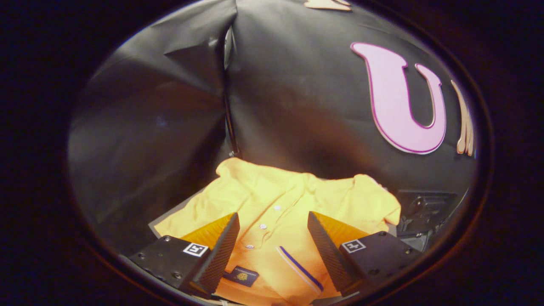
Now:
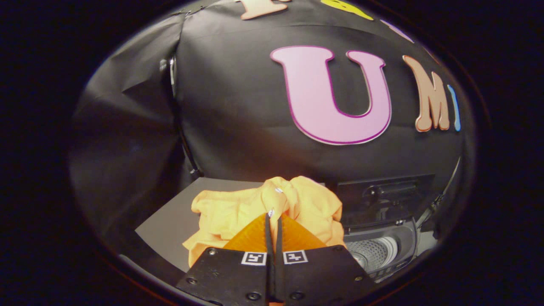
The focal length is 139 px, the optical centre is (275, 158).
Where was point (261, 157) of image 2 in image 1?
[324, 150]
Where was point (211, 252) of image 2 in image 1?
on the gripper
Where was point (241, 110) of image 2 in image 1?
[312, 92]
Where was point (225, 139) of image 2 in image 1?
[285, 122]
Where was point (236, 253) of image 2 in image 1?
on the gripper
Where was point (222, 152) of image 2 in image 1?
[277, 137]
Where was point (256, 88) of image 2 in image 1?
[334, 72]
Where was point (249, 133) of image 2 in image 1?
[317, 120]
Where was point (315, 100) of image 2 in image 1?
[393, 100]
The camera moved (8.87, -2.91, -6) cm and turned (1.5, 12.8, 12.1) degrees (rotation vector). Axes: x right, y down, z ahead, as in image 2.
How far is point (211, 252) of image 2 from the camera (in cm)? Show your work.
Match in image 1: it moves with the camera, so can't triangulate
Estimated depth ~ 6.0 cm
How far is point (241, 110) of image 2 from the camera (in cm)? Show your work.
Match in image 1: (312, 92)
Lens distortion: too large to triangulate
Estimated depth ~ 39.9 cm
